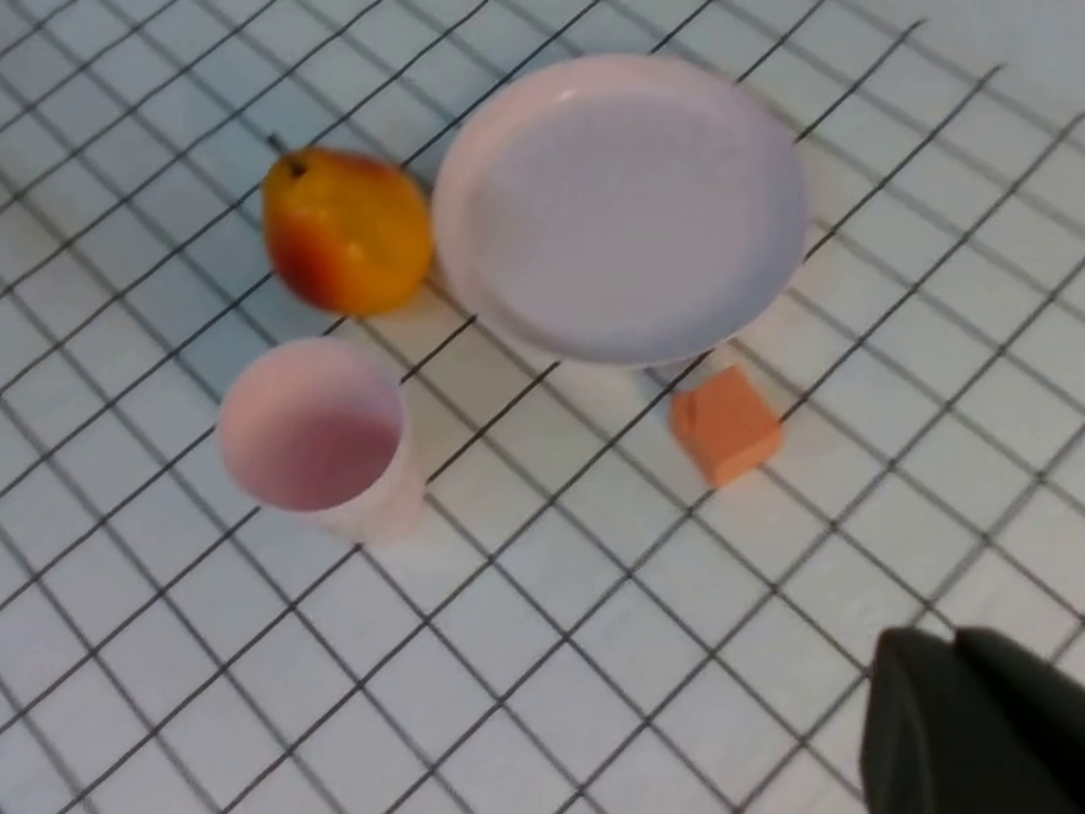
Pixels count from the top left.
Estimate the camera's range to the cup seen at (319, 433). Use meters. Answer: Roughly 0.443 m.
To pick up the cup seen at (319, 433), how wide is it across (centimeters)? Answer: It's about 7.8 cm across.
